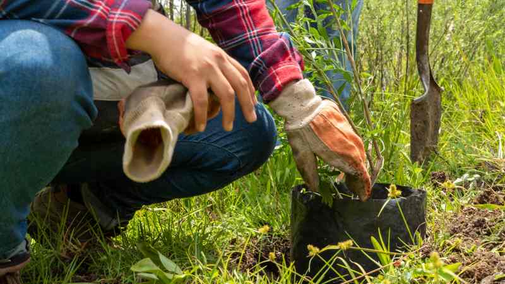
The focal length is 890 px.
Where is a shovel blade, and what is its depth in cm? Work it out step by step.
Location: (425, 124)
Edges: (419, 163), (433, 80)
Size in pixels = √((433 − 419)² + (163 − 80)²) = 84 px
Real size ≈ 19.3 cm
Distance from the camera = focal length × real size ÷ size in pixels = 890 × 19.3 ÷ 84 = 204.5 cm
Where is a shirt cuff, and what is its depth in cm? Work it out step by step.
Location: (278, 79)
Edges: (260, 94), (298, 62)
Size in pixels = √((298 − 260)² + (94 − 62)²) = 50 px
Real size ≈ 7.9 cm
Distance from the camera = focal length × real size ÷ size in pixels = 890 × 7.9 ÷ 50 = 140.6 cm
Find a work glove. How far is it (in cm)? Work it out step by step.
Location: (322, 137)
Edges: (284, 88), (367, 198)
Size in pixels = √((367 − 284)² + (198 − 88)²) = 138 px
Real size ≈ 22.0 cm
Distance from the camera = focal length × real size ÷ size in pixels = 890 × 22.0 ÷ 138 = 141.9 cm
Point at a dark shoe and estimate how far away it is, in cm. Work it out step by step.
Location: (63, 218)
Edges: (31, 206), (113, 236)
Size in pixels = √((113 − 31)² + (236 − 206)²) = 87 px
Real size ≈ 16.9 cm
Distance from the camera = focal length × real size ÷ size in pixels = 890 × 16.9 ÷ 87 = 172.9 cm
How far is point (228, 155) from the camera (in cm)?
160.1
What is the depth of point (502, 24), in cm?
259.9
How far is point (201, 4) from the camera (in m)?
1.466
